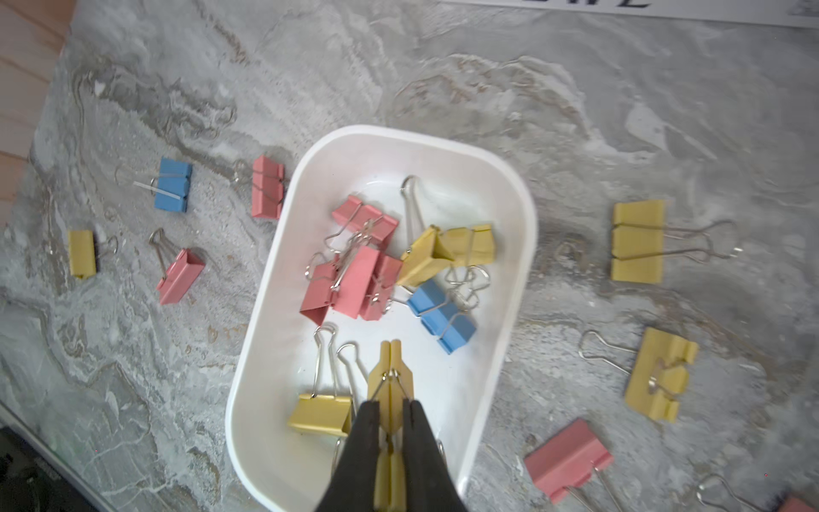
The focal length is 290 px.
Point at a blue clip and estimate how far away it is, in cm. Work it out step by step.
Location: (445, 321)
Edge pixels: (426, 328), (455, 304)
Size in pixels = √((455 − 426)² + (328 − 304)²) = 38 px
Physical size ≈ 2.8 cm
Depth = focal length × physical size ÷ size in pixels = 290 × 2.8 ÷ 38 = 21.4 cm
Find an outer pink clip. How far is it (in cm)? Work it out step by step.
Location: (268, 171)
Edge pixels: (266, 218), (269, 159)
Size in pixels = √((269 − 266)² + (218 − 159)²) = 59 px
Physical size ≈ 5.2 cm
Depth = focal length × physical size ÷ size in pixels = 290 × 5.2 ÷ 59 = 25.6 cm
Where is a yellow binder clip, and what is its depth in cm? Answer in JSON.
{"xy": [658, 382], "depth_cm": 17.7}
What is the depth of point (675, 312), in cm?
19.3
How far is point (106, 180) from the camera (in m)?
0.351
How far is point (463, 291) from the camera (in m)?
0.229
